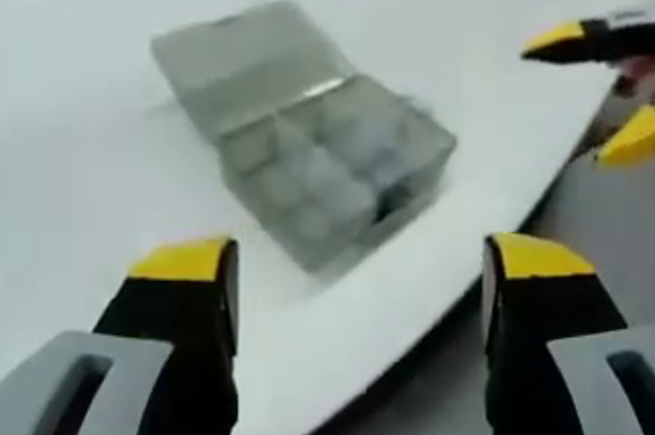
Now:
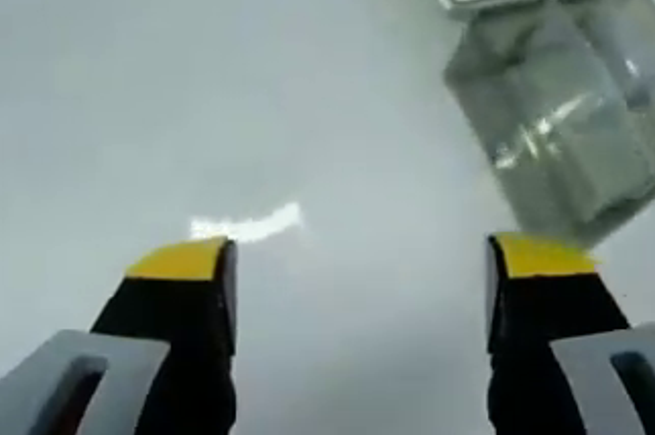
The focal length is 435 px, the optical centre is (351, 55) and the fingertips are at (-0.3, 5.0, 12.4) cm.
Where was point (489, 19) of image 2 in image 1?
[232, 139]
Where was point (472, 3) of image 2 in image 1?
[225, 131]
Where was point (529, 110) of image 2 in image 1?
[277, 196]
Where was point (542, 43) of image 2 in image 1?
[285, 144]
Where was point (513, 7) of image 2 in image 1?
[247, 128]
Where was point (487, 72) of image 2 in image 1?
[244, 175]
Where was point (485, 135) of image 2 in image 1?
[257, 215]
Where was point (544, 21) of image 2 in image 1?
[277, 130]
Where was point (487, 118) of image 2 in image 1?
[252, 204]
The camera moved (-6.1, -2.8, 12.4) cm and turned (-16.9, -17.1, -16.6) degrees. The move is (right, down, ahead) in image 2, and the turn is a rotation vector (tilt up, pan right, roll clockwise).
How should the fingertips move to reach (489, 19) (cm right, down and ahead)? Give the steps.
In image 1: (232, 139)
Lens distortion: too large to triangulate
Depth by eye ≈ 20.7 cm
Right of the camera ≈ 6.8 cm
Down from the camera ≈ -1.8 cm
From the fingertips = (right, down, depth) - fingertips = (6.8, -1.8, 20.7) - (-0.3, 5.0, 12.4) = (7.1, -6.8, 8.3) cm
Between the fingers? no
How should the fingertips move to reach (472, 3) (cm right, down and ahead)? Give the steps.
In image 1: (225, 131)
Lens distortion: too large to triangulate
Depth by eye ≈ 21.8 cm
Right of the camera ≈ 6.3 cm
Down from the camera ≈ -2.7 cm
From the fingertips = (right, down, depth) - fingertips = (6.3, -2.7, 21.8) - (-0.3, 5.0, 12.4) = (6.6, -7.7, 9.4) cm
Between the fingers? no
